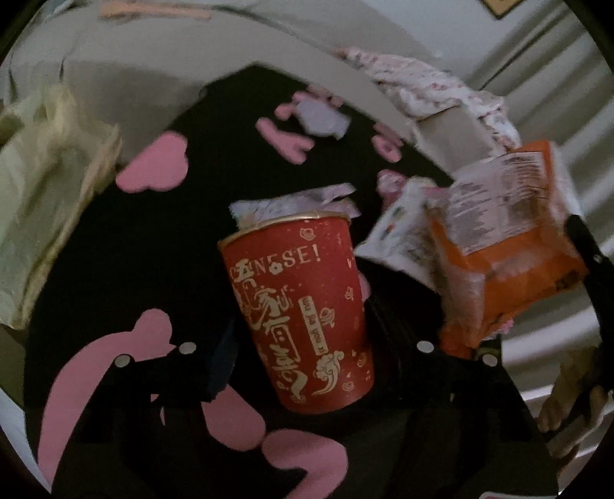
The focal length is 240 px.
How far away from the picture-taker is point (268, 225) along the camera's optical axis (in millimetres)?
88

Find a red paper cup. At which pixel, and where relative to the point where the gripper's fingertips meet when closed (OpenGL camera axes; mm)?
(302, 307), offset (0, 11, 43)

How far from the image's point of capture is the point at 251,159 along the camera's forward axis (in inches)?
8.26

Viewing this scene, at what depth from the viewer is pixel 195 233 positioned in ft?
0.52

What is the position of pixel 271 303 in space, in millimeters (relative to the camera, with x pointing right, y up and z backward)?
(-13, -23, -89)

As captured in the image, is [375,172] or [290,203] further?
[375,172]

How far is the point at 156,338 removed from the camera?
115 mm

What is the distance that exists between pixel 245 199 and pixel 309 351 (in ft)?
0.45

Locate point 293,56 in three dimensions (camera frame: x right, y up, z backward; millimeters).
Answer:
(-29, 492, -471)

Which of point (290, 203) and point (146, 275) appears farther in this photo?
point (290, 203)

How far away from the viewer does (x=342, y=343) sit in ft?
0.30

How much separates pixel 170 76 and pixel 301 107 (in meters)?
0.28

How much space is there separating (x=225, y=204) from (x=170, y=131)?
0.342 ft

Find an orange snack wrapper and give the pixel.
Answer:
(510, 245)

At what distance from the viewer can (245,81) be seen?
27.6cm

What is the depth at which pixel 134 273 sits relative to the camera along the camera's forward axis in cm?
12.5

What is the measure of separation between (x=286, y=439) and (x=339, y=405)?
0.07 meters

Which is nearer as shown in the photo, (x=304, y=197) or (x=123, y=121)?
(x=304, y=197)

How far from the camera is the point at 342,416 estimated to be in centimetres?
13.8
